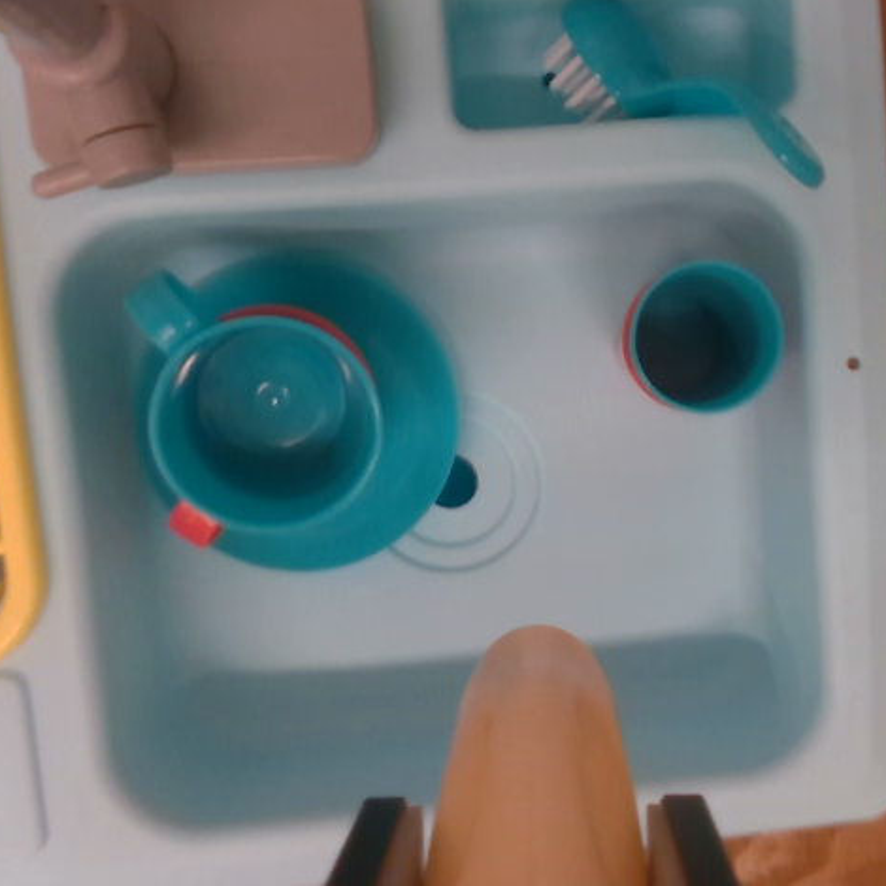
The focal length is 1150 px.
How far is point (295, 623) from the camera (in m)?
0.377
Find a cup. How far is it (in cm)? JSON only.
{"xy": [264, 410], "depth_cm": 34.0}
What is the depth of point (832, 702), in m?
0.335
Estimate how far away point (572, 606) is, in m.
0.385
